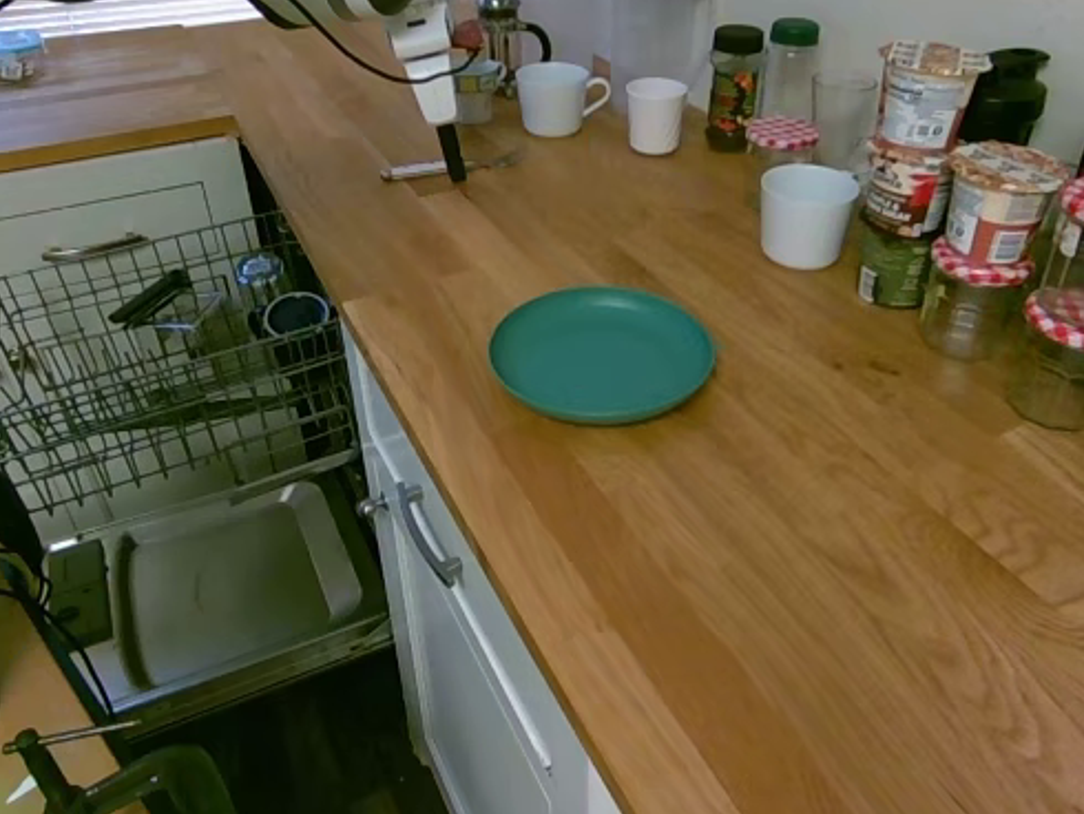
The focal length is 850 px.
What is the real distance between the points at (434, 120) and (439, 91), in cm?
3.4
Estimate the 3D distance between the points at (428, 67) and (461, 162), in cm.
14.4
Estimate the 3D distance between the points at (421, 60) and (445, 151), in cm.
12.8
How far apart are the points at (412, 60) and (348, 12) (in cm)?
9.3
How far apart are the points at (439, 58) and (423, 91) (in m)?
0.040
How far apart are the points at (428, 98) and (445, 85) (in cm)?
2.5
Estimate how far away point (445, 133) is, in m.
1.028
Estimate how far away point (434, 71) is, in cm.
94.8
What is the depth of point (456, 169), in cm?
106.6
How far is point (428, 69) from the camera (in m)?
0.947
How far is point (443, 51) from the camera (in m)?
0.954
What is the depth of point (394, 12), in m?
0.889
